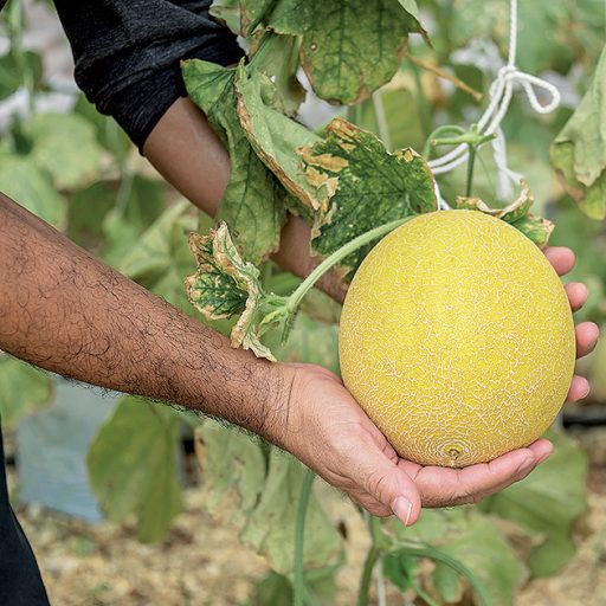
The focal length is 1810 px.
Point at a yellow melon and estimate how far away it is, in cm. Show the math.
Position in the image: (458, 339)
Edge pixels: (442, 211), (470, 464)
Apparent size = sqrt((470 - 442)^2 + (464 - 211)^2) = 255 px
Real size ≈ 15.5 cm
Depth = focal length * real size / apparent size = 1810 * 15.5 / 255 = 110.0 cm
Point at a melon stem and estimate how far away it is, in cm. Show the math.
Position in the image: (330, 264)
Edge pixels: (266, 320), (412, 216)
Apparent size = sqrt((412 - 266)^2 + (320 - 216)^2) = 179 px
Real size ≈ 11.0 cm
Depth = focal length * real size / apparent size = 1810 * 11.0 / 179 = 111.2 cm
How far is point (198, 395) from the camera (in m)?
1.137
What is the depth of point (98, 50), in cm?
124.9
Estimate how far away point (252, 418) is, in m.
1.153
